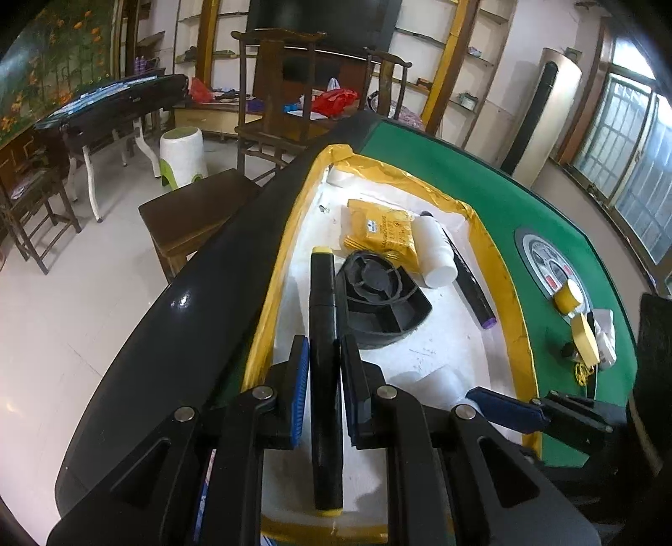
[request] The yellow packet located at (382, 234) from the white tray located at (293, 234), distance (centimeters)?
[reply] 7.5
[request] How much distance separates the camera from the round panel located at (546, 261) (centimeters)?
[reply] 31.0
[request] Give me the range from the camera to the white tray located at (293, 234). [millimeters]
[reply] 148
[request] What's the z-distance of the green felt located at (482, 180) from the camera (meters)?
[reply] 0.460
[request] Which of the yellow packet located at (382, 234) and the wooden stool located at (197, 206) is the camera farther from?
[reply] wooden stool
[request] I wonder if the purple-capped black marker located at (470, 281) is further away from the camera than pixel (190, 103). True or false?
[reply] false
